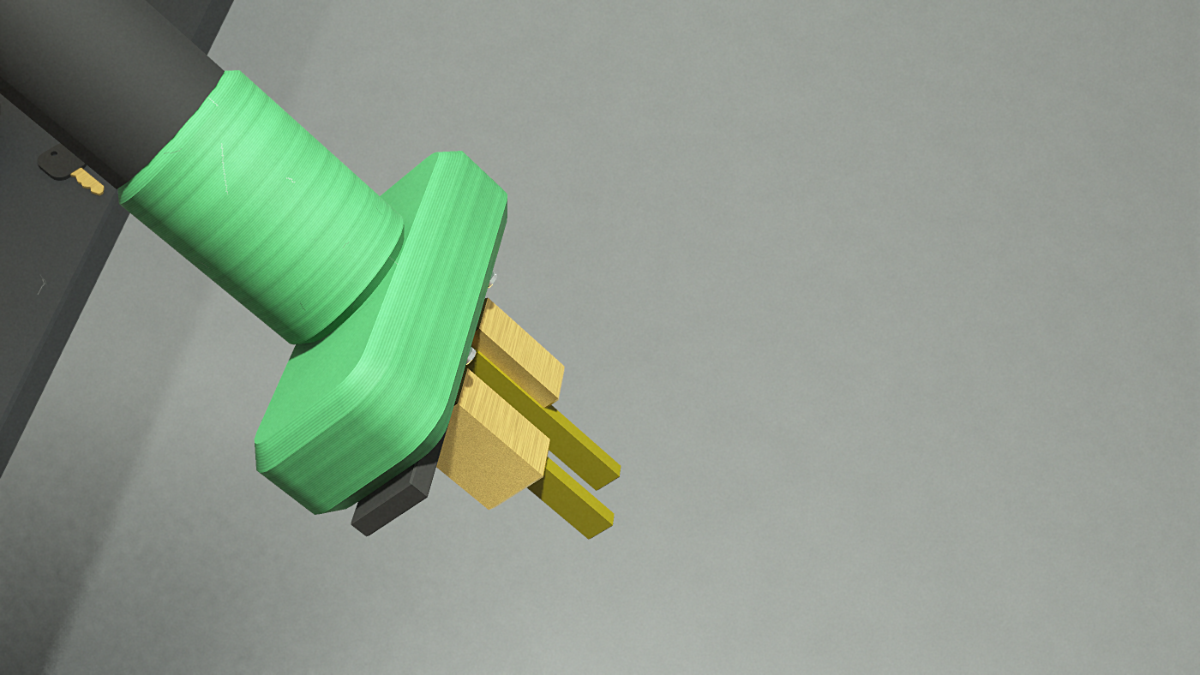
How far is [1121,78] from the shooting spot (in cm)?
238.2

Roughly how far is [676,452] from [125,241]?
79.5 centimetres

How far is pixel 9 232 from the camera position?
0.842 metres

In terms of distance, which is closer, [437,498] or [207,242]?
[207,242]

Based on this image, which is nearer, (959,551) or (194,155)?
(194,155)

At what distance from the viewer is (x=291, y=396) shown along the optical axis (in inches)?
14.02

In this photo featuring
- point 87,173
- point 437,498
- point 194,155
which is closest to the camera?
point 194,155

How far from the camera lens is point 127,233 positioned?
1964mm

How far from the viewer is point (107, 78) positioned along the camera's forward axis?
33.3 centimetres

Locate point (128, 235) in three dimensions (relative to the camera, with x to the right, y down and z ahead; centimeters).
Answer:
(-63.8, -13.7, 196.2)

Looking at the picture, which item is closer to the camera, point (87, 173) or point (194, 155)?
point (194, 155)

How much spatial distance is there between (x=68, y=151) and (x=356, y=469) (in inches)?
24.20

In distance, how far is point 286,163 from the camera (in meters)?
0.352

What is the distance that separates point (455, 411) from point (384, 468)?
37 mm

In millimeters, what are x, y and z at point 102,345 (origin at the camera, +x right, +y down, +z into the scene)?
(-635, 10, 1853)

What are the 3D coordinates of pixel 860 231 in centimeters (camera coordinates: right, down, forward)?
(37.9, -15.4, 211.6)

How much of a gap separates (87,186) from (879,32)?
1.749 meters

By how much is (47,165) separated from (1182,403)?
1606mm

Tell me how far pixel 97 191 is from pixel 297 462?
57.9 cm

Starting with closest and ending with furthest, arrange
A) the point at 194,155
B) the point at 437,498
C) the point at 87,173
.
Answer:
the point at 194,155, the point at 87,173, the point at 437,498

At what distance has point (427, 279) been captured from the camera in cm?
36.4

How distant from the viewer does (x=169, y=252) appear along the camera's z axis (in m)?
1.953

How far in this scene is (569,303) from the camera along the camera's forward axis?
6.487 feet
